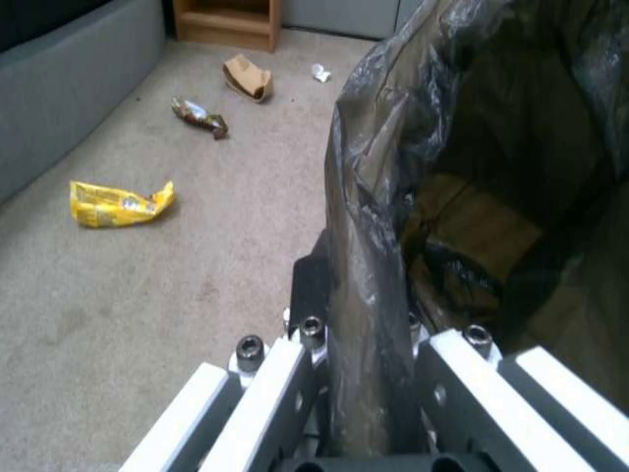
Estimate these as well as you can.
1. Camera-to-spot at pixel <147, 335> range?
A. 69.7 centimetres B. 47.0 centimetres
B
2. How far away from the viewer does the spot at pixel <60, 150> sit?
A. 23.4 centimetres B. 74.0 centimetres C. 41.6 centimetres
B
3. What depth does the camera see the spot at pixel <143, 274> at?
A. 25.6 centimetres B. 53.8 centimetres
B
